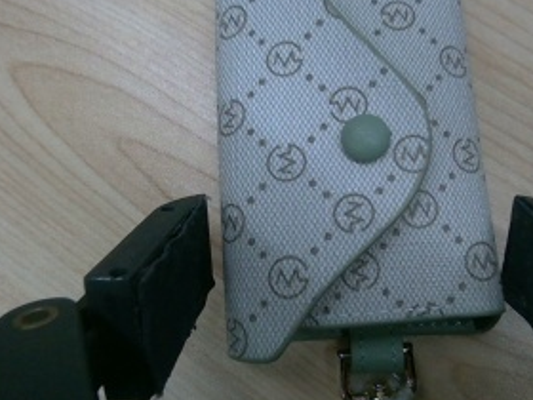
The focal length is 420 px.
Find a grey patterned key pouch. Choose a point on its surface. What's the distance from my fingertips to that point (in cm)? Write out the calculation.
Where the fingertips would meet: pixel (353, 216), depth ≈ 11.2 cm
Grey patterned key pouch: pixel (351, 155), depth ≈ 8.8 cm
Ahead = object depth − fingertip depth = 8.8 − 11.2 = -2.4 cm
Right of the fingertips ≈ -0.2 cm
Down from the fingertips ≈ -1.4 cm
Distance = √(ahead² + right² + down²) = √((-2.4)² + (-0.2)² + (-1.4)²) = 2.8 cm
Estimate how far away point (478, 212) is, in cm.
8.4
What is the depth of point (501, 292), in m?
0.081
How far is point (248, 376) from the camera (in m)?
0.104
